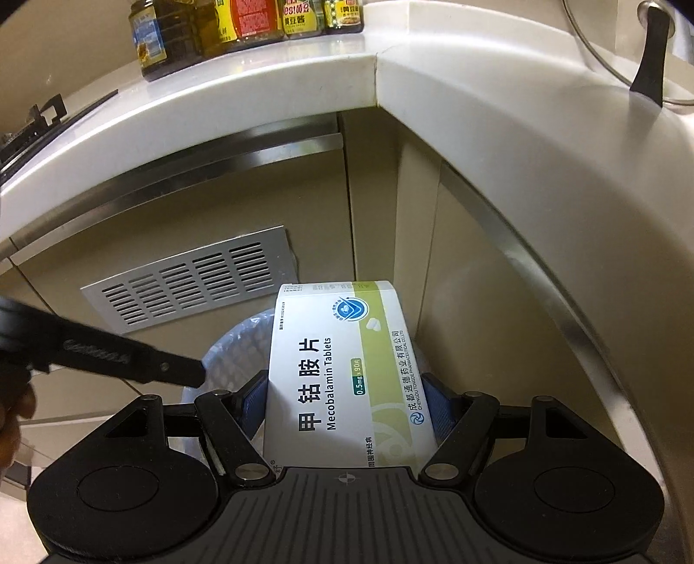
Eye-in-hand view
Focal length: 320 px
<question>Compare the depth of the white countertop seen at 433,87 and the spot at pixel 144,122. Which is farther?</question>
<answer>the spot at pixel 144,122</answer>
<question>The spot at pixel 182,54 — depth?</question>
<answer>approximately 0.341 m</answer>
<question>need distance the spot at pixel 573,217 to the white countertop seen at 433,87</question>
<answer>approximately 0.090 m</answer>
